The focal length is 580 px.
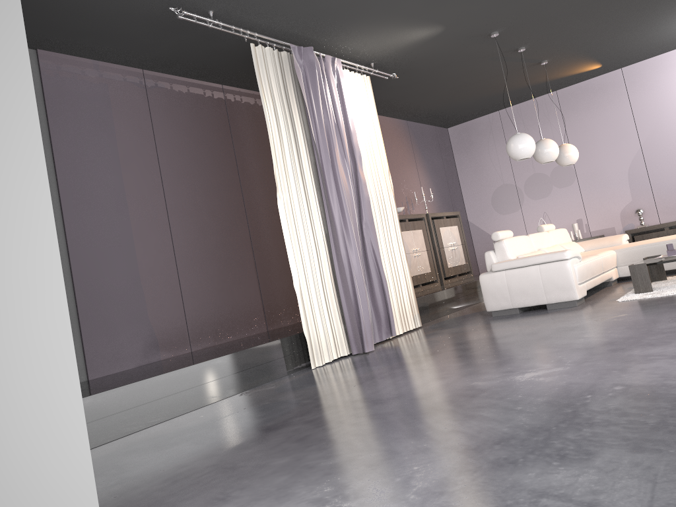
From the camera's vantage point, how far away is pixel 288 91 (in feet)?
17.7

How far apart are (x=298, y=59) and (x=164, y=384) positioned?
3.08 metres

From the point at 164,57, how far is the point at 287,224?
1982 mm

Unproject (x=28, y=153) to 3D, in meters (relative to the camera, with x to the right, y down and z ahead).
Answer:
(-1.02, -0.23, 1.93)

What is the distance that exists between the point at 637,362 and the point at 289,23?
3897 millimetres

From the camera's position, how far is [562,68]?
834 centimetres

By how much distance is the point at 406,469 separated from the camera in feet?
6.62

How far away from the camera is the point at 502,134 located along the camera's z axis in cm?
1014

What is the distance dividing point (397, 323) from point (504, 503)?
4345mm

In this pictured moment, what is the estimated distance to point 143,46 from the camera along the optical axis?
5.10 m

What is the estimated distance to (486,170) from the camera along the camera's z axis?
407 inches

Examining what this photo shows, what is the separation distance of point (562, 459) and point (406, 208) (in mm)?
7187

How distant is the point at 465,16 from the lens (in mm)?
5848

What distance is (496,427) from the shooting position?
2290mm

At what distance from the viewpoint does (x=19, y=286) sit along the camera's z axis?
6.57ft

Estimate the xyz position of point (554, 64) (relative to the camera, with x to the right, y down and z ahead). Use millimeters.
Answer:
(2984, -2211, 8069)

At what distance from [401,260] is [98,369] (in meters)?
3.17

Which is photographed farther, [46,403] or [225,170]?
[225,170]

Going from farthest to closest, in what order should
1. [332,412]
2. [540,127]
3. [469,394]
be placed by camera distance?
[540,127] > [332,412] > [469,394]

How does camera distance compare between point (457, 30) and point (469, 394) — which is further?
point (457, 30)

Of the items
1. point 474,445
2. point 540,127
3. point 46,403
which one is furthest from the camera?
point 540,127

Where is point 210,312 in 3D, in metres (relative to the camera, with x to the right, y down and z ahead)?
(-1.22, 0.84, 5.58)

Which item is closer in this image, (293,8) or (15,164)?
(15,164)
